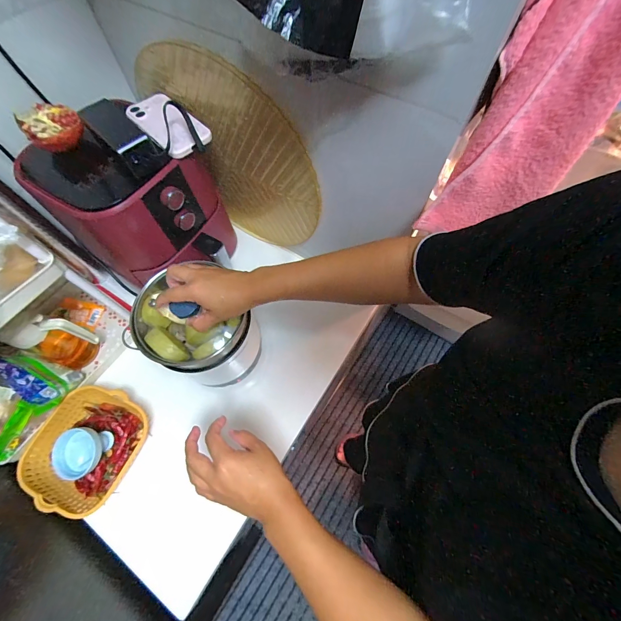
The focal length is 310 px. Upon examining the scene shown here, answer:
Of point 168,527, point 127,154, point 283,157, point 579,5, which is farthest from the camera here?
point 168,527

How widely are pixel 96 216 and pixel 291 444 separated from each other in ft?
1.655

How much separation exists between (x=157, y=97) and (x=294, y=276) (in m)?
0.426

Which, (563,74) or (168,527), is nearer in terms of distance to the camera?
(563,74)

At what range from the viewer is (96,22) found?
484 millimetres

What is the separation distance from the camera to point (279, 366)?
65.4 cm

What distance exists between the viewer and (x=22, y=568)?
461 mm

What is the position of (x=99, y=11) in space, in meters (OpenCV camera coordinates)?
(-0.343, -0.486, 0.469)

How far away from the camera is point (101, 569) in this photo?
508mm

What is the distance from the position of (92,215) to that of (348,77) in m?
0.391

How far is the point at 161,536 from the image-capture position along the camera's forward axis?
53.7cm

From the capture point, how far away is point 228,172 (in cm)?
61.2

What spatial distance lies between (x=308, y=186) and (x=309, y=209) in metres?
0.055

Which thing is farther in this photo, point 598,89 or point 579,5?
point 598,89

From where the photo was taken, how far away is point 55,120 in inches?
17.33

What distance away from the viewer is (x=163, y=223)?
543 mm

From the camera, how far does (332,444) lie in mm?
561

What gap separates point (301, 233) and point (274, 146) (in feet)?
0.642

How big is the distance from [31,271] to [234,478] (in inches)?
15.92

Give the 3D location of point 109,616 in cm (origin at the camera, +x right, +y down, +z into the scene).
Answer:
(-29.2, 44.2, 46.1)

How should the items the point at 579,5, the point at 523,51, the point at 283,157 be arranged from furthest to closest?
the point at 283,157, the point at 523,51, the point at 579,5

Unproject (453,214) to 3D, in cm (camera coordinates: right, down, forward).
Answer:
(19.2, -13.1, 41.1)

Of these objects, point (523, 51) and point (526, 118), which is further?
point (526, 118)
